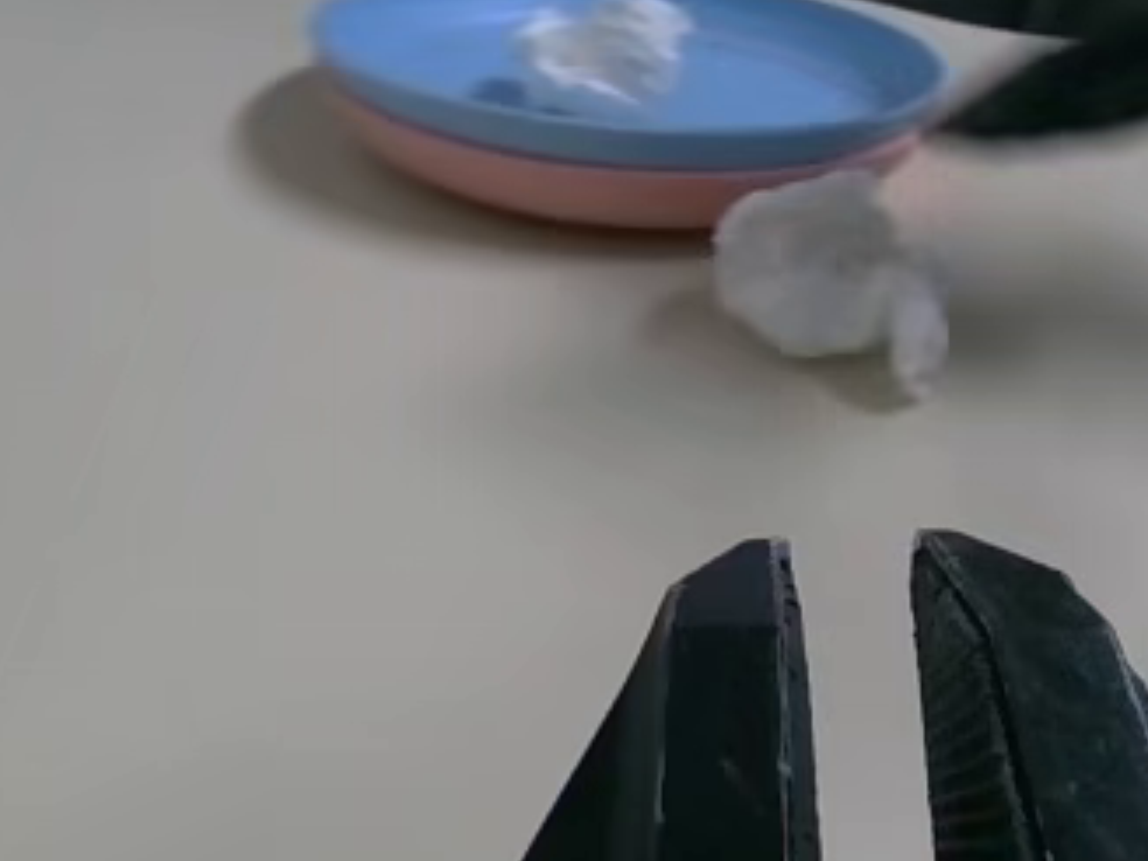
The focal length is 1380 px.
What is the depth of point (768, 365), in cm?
31.9
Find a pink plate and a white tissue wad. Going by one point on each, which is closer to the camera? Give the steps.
Pink plate: pixel (579, 197), depth ≈ 36.8 cm
White tissue wad: pixel (820, 274), depth ≈ 32.3 cm
Compare the depths: 32.3 < 36.8
Closer to the camera: white tissue wad
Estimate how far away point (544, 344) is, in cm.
32.0
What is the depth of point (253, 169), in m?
0.389
